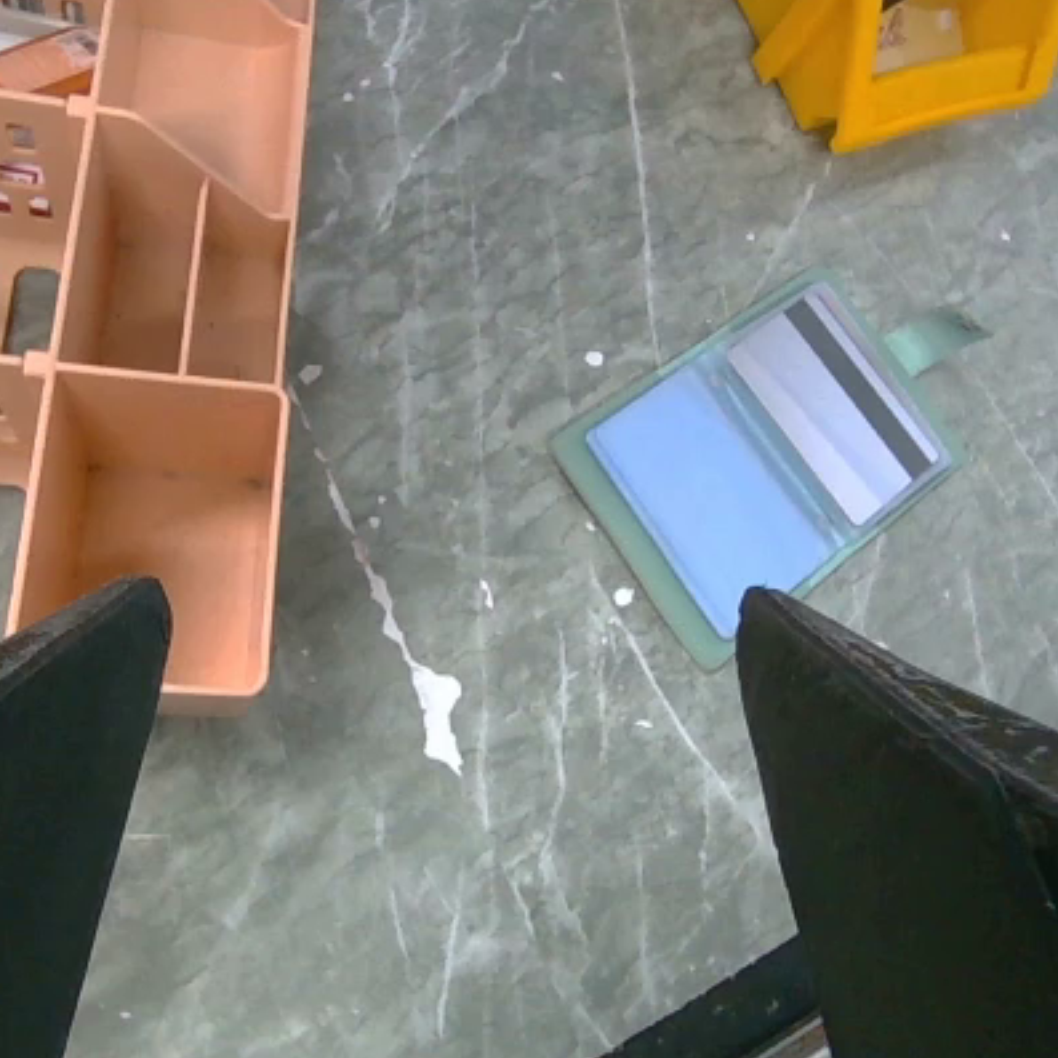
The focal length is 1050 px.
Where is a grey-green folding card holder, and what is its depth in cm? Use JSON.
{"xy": [760, 467], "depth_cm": 40.8}
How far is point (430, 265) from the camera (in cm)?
40.9
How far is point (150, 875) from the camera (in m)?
0.33
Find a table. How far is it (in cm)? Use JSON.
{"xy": [489, 155], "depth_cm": 42.9}
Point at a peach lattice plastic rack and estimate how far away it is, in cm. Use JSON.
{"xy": [155, 406], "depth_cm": 29.8}
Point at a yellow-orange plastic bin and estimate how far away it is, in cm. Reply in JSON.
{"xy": [955, 81], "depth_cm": 45.4}
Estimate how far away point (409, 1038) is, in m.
0.33
